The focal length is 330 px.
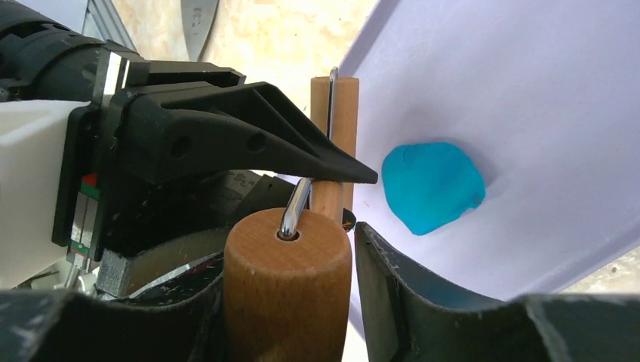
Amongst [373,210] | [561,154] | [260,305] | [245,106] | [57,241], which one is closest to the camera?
[260,305]

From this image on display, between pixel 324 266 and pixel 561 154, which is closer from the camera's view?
pixel 324 266

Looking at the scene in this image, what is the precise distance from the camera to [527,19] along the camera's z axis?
7.71 inches

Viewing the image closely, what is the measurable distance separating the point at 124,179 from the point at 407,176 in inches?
7.65

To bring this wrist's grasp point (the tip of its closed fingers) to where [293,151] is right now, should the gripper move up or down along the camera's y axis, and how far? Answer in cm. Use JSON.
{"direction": "up", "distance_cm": 3.4}

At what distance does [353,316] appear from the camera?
1.027ft

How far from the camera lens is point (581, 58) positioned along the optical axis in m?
0.183

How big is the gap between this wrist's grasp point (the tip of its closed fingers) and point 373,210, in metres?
0.144

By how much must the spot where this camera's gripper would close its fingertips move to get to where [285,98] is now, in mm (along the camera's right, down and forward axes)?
(-14, -65, 22)

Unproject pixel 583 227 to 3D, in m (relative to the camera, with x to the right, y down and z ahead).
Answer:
(0.158, 0.026, 0.193)

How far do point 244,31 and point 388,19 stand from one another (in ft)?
0.577

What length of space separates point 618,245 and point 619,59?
0.338ft

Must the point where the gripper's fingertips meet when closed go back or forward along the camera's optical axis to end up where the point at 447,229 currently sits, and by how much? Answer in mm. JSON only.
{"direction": "forward", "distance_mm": 96}

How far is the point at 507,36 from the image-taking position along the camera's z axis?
0.204 m

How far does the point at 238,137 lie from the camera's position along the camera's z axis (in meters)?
0.114

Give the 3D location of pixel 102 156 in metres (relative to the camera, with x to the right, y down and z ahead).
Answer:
(-0.062, -0.008, 0.092)

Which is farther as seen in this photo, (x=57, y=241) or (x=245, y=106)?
(x=245, y=106)

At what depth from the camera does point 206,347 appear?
0.211 feet

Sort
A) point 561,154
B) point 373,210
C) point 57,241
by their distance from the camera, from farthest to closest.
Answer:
point 373,210
point 561,154
point 57,241

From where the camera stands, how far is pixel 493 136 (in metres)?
0.217

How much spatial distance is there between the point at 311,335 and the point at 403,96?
0.693 ft

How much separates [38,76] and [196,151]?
7.2 cm

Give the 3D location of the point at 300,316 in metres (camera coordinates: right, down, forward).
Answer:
(-0.005, 0.032, 0.078)

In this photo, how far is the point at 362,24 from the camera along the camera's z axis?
0.878 feet

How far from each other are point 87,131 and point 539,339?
11.2 cm

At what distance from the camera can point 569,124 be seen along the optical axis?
190mm

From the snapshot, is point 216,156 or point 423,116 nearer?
point 216,156
